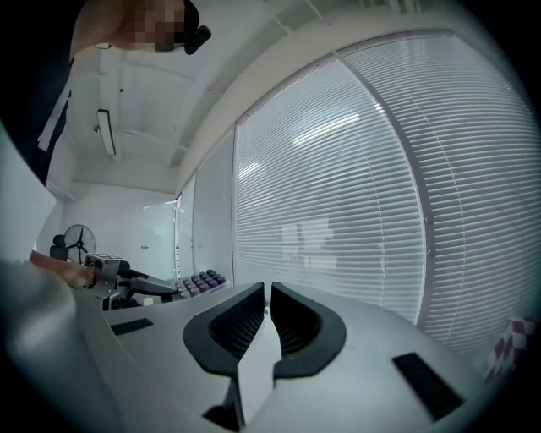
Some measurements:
Distance from camera to the spot at pixel x=202, y=250: does it exceed 320 cm?
No
The spot at pixel x=239, y=161 vs the spot at pixel x=367, y=252: how much deeper into the scene is the first in centimetres?
52.0
Of the spot at pixel x=314, y=154 and the spot at pixel x=173, y=153, which is a longer way from the camera?
spot at pixel x=173, y=153
Find the depth of the spot at pixel x=344, y=282. I need it in centimetres.
41.6
Does the spot at pixel x=158, y=252 sit beyond the 100 cm mark from the camera?
Yes
